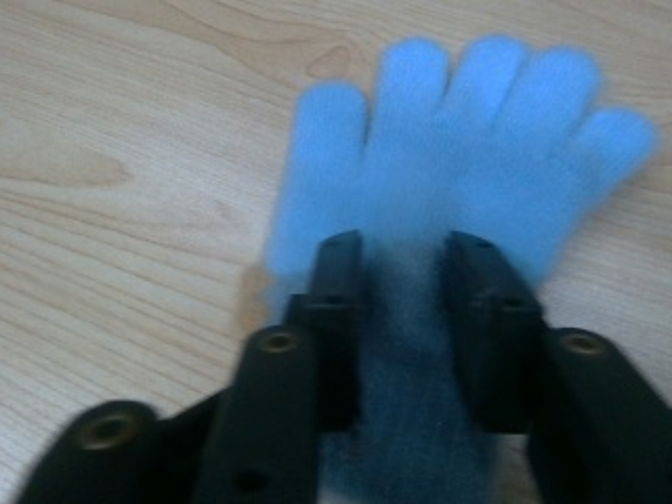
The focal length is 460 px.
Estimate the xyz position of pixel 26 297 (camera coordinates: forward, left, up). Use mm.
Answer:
(124, 81, -12)

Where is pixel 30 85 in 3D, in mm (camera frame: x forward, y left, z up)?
(150, 98, 54)

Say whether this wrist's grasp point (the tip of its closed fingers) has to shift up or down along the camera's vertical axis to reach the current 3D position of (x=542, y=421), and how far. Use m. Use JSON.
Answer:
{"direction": "down", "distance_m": 0.019}

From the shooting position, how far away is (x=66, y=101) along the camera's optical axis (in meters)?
0.146

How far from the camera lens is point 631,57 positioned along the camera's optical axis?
0.134m

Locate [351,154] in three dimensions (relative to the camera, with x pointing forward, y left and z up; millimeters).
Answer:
(106, -4, 23)

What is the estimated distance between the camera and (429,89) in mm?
113

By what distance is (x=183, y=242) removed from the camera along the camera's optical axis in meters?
0.125

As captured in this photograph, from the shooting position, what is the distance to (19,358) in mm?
118

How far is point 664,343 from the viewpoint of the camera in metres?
0.103

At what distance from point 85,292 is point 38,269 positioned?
0.016 meters

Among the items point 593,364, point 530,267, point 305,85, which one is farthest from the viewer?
point 305,85

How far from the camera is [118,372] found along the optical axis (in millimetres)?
114

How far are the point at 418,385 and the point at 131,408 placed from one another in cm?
4.8

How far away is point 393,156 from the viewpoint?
102 millimetres

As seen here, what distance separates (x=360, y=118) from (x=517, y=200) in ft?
0.140

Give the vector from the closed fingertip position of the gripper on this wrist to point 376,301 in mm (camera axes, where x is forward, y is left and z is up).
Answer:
(-22, 6, -3)

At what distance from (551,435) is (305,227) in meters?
0.061

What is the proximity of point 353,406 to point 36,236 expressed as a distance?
10.6 cm

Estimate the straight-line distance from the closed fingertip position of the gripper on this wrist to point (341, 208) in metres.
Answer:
0.024

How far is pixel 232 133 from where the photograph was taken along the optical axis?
136mm

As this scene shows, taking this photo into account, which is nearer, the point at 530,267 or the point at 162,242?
the point at 530,267

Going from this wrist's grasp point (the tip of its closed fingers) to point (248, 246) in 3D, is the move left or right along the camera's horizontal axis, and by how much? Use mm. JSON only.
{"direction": "left", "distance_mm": 37}

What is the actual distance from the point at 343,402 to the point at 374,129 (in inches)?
2.55

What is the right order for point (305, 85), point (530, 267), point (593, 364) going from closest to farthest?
point (593, 364) → point (530, 267) → point (305, 85)

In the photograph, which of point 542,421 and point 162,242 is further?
point 162,242
